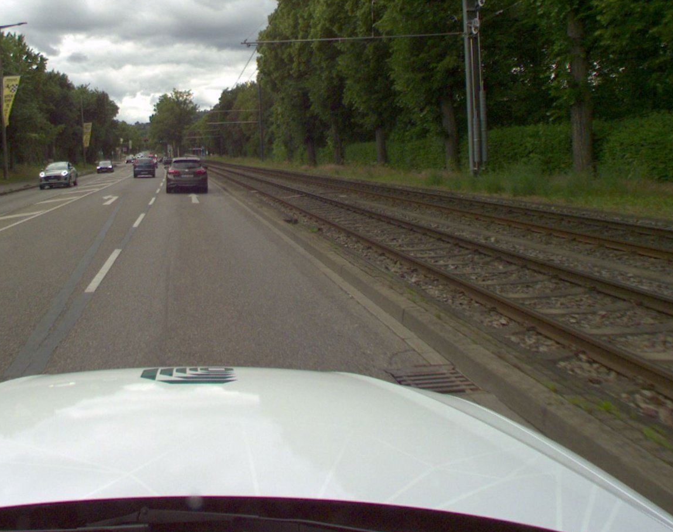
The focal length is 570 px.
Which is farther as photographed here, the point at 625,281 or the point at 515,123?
the point at 515,123

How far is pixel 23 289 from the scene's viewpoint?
20.0ft

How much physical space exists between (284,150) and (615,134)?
145 ft

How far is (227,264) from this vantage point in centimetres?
792

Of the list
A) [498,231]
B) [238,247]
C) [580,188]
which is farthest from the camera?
[580,188]

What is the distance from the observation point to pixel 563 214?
1430 centimetres

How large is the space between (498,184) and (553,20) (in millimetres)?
6498

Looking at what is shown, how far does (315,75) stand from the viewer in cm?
4135

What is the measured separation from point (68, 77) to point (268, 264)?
6987 centimetres

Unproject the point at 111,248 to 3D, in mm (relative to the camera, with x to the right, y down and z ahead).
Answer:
(-3655, -192, 8862)

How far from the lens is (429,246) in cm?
1071

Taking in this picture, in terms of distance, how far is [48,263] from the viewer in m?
7.53

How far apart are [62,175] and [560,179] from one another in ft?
80.3

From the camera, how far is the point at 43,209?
16.0 meters

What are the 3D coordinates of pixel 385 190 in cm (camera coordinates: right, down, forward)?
(183, -302, 2417)

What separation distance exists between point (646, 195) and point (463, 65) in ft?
36.1

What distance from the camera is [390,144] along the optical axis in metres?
34.3

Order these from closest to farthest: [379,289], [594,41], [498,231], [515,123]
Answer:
[379,289] → [498,231] → [594,41] → [515,123]

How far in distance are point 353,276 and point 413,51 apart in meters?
20.8

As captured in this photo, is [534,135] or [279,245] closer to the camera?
[279,245]

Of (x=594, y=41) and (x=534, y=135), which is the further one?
(x=534, y=135)

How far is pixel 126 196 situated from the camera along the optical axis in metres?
20.8

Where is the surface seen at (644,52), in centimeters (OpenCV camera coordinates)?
(843, -609, 1819)
